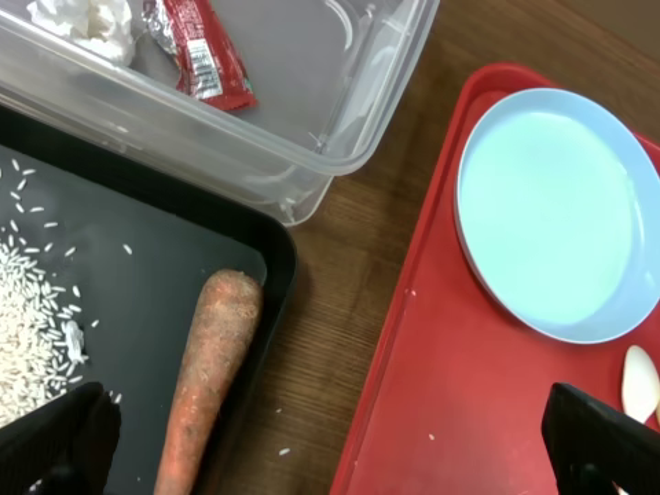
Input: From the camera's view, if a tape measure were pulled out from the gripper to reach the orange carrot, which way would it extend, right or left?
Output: left
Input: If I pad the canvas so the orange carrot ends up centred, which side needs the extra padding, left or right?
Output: left
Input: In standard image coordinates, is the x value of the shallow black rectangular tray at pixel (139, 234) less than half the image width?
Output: yes
